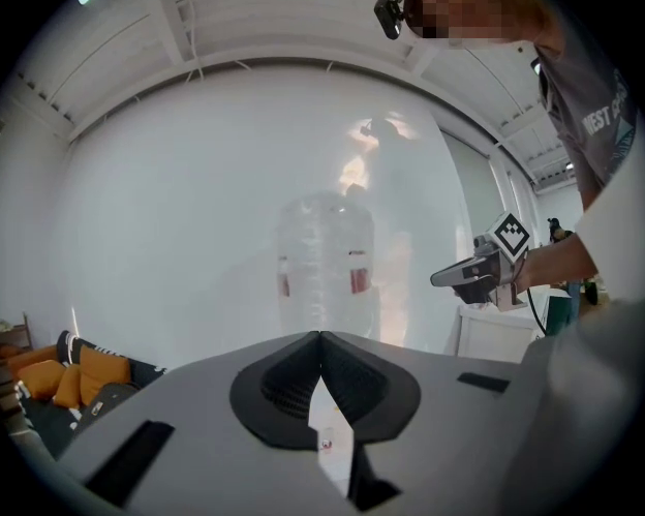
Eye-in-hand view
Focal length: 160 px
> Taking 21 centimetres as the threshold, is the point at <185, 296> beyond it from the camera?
yes
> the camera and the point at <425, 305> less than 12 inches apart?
no
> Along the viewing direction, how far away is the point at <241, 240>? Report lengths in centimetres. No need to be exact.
about 59 centimetres
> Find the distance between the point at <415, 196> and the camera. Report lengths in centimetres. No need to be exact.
about 78 centimetres
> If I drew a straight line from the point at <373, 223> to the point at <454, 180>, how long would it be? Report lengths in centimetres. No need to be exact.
about 87 centimetres
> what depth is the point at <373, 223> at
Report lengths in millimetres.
about 708 millimetres
